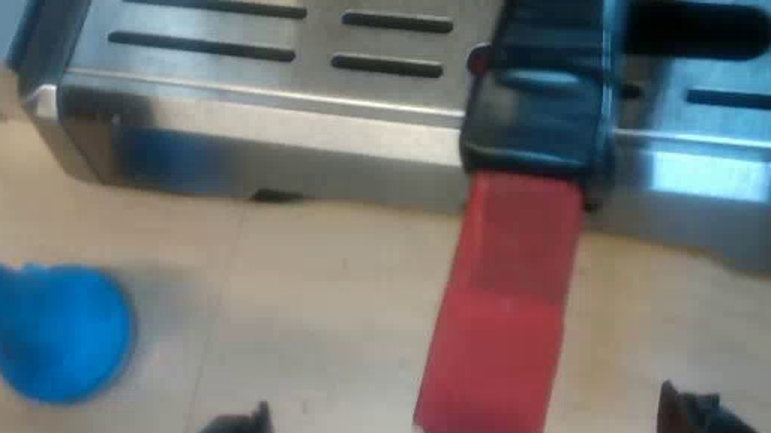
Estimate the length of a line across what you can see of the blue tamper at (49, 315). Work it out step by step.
True size ≈ 4.8 cm
Endpoints: (39, 402), (55, 265)
Size in the image = √((55 − 39)² + (402 − 265)²) = 138 px
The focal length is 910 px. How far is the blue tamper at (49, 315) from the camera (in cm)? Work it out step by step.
Depth = focal length × true size ÷ size in the image = 910 × 4.8 ÷ 138 = 31.7 cm
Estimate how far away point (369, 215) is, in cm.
33.3
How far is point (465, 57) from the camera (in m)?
0.28
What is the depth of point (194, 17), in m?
0.30
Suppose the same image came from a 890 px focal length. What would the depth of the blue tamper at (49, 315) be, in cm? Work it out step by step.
Depth = focal length × true size ÷ size in the image = 890 × 4.8 ÷ 138 = 31.0 cm
